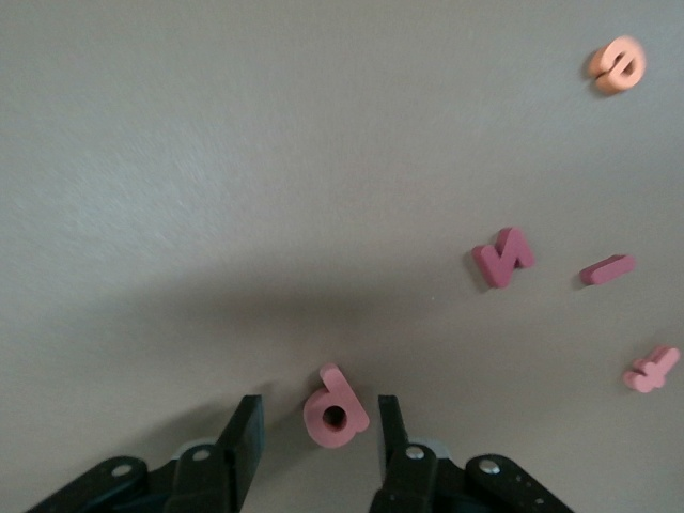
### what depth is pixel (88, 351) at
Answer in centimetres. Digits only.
15.8

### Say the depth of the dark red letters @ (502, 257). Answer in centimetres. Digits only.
19.5

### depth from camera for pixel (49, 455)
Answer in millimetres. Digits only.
156

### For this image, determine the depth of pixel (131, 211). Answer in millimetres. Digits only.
161

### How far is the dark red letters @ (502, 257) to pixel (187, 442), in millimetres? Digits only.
161

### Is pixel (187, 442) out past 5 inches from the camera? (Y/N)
Y

